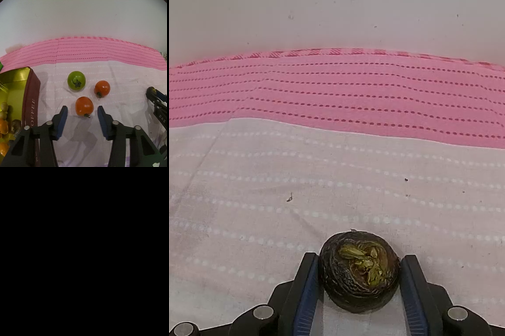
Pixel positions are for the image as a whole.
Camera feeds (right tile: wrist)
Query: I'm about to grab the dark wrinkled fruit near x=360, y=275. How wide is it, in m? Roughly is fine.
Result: 0.03 m
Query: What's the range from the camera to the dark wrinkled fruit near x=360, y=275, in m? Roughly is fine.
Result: 0.11 m
